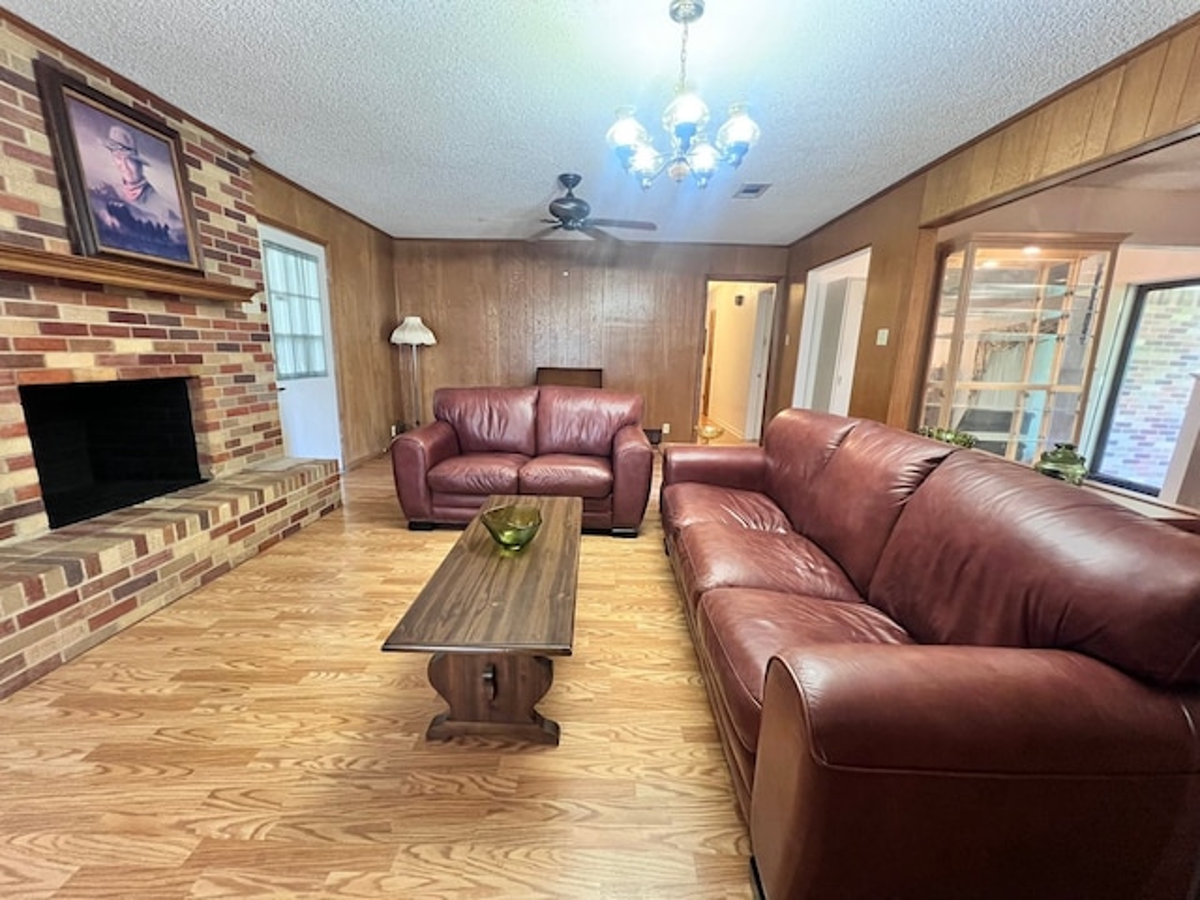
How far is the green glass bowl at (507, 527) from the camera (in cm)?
166.0
